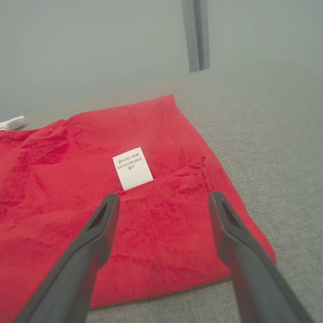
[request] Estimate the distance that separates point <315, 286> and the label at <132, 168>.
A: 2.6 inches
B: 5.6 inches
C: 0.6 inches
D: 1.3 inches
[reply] B
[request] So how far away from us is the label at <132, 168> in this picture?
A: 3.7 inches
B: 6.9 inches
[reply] B
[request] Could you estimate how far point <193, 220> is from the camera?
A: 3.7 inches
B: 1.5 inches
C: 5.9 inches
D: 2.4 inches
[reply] C
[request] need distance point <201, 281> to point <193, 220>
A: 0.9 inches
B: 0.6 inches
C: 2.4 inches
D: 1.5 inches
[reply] D
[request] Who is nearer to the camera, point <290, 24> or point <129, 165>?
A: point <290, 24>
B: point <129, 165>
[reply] B
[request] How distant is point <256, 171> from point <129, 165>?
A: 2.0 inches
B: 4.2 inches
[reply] B
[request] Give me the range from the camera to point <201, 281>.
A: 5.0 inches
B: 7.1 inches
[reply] A
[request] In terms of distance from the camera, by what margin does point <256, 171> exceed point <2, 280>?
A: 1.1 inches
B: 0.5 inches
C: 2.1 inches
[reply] C
